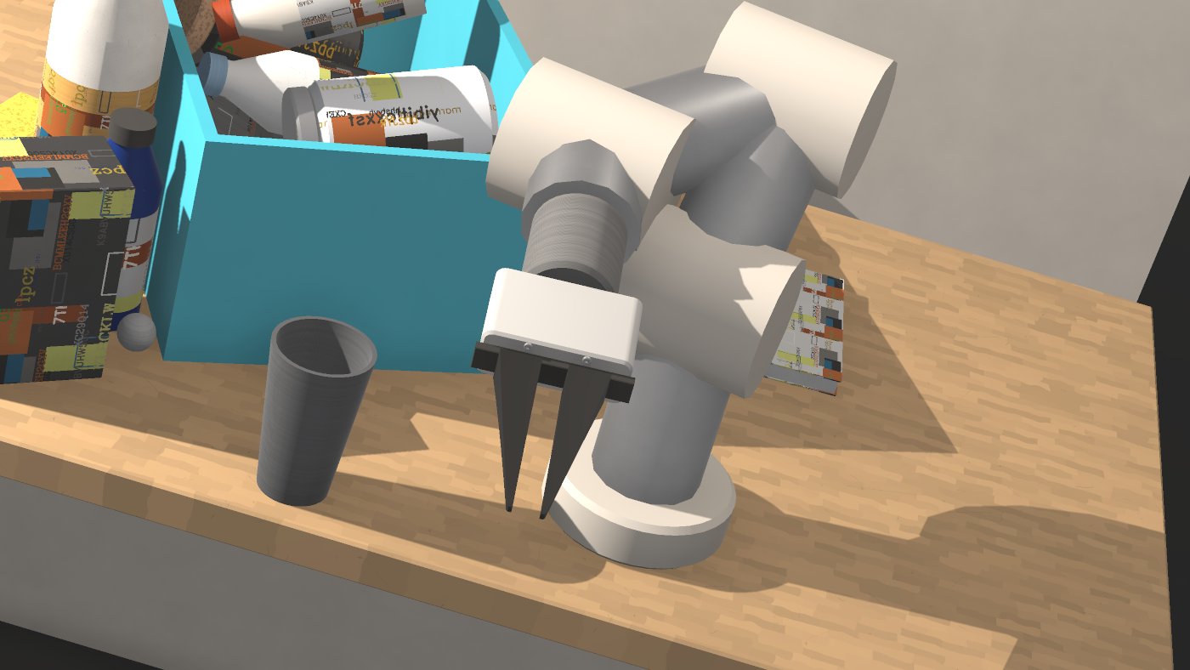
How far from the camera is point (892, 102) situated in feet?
7.386

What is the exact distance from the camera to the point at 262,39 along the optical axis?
1.903 metres

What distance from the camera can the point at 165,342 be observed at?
1.762 meters

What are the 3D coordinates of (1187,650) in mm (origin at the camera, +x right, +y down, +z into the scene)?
(705, 375, 3156)

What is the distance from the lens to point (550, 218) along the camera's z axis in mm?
1569

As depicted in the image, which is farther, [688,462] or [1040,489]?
[1040,489]

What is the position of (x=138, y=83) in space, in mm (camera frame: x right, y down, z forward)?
(-301, -166, 1750)

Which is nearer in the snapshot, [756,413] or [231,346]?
[231,346]

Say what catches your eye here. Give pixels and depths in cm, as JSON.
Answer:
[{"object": "ball", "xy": [136, 332], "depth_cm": 175.0}]

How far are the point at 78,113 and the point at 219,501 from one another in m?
0.288

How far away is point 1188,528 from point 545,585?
189.6cm

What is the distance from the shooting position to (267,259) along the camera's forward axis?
1.743 meters

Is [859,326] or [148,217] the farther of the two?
[859,326]

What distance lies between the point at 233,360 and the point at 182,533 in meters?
0.844

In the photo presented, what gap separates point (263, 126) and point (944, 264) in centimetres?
58.7

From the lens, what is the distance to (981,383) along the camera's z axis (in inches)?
79.00

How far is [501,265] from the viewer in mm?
1800

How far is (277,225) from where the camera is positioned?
173.0cm
